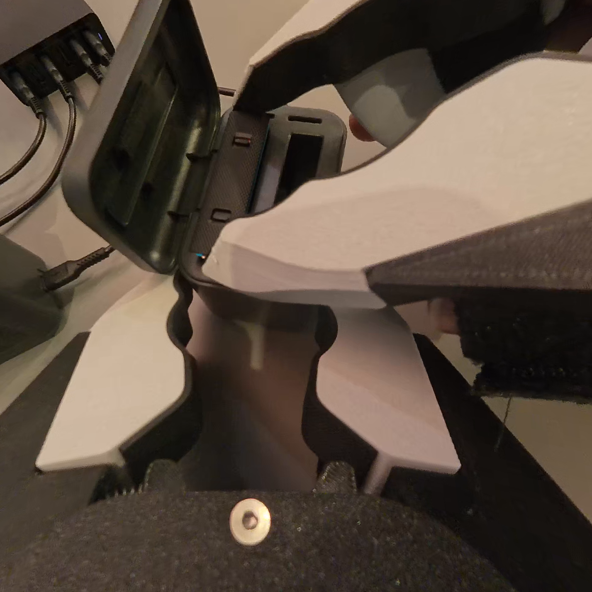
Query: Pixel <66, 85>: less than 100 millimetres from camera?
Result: no
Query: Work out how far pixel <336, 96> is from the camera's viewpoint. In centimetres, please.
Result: 19.3 centimetres
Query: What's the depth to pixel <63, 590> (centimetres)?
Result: 3.9 centimetres
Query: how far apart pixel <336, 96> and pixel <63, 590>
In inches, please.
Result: 8.7 inches
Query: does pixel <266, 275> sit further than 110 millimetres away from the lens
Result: no
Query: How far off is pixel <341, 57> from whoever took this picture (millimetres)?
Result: 91 millimetres
